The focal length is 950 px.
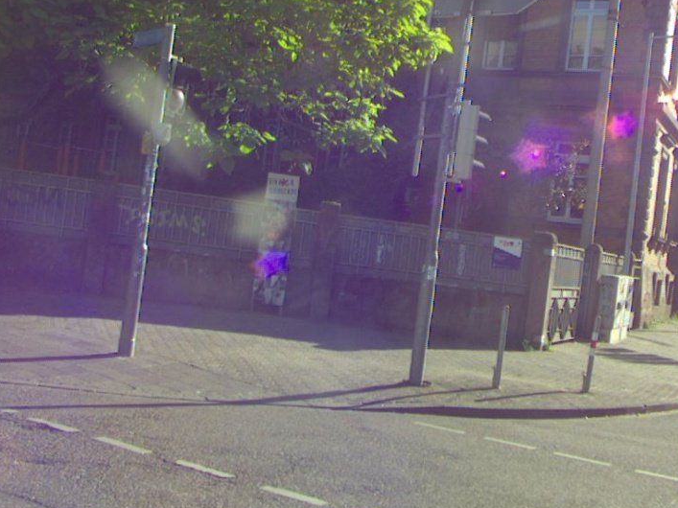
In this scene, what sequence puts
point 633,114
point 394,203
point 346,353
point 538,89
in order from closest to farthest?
point 346,353, point 633,114, point 538,89, point 394,203

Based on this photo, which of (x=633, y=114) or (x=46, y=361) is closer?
(x=46, y=361)

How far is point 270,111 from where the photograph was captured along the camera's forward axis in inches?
518

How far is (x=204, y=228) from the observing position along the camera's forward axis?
15.3m

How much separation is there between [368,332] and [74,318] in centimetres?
493

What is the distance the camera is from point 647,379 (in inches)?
603

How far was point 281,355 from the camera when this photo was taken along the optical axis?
11770 millimetres

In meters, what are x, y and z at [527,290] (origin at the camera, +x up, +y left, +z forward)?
(-0.61, -3.26, 16.15)

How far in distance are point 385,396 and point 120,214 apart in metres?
6.70

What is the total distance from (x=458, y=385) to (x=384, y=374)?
0.91m

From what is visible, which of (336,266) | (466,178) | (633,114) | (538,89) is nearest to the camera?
(466,178)

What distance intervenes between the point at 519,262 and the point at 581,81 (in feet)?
42.6

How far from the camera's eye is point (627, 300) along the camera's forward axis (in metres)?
21.2

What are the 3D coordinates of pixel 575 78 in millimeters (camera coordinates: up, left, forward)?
(4967, -6952, 27421)

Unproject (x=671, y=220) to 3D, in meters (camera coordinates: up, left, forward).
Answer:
(1.08, -11.41, 32.02)

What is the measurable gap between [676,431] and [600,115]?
12752mm

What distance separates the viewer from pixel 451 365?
13050 millimetres

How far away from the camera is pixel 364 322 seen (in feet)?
51.5

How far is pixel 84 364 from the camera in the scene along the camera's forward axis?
9758mm

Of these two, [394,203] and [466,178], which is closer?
[466,178]

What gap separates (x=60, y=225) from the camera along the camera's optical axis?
15.0m

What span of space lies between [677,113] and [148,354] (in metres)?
24.4

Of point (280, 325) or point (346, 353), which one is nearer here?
point (346, 353)
